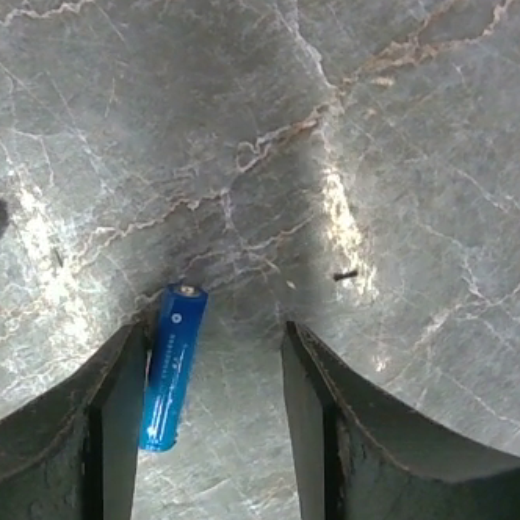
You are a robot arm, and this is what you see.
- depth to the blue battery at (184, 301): 14.2 centimetres
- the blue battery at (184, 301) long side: 3.9 centimetres
